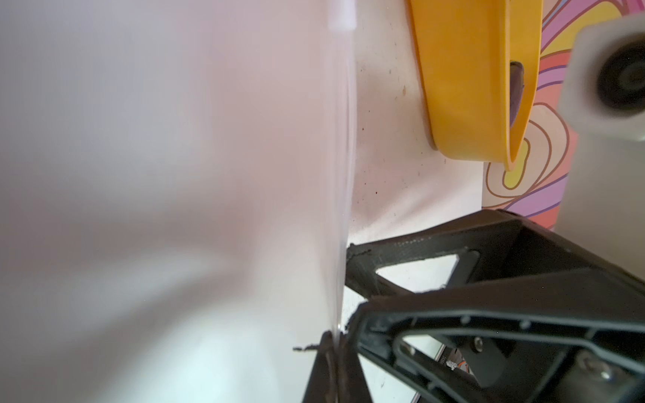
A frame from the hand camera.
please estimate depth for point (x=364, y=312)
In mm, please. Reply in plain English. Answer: Approximately 82 millimeters.
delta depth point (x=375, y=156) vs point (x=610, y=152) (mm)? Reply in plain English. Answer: by 98 millimeters
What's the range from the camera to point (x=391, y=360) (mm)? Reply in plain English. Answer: About 90 millimeters.
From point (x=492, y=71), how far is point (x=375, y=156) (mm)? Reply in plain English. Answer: It's about 106 millimeters.
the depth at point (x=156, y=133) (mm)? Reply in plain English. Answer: I'd estimate 82 millimeters.
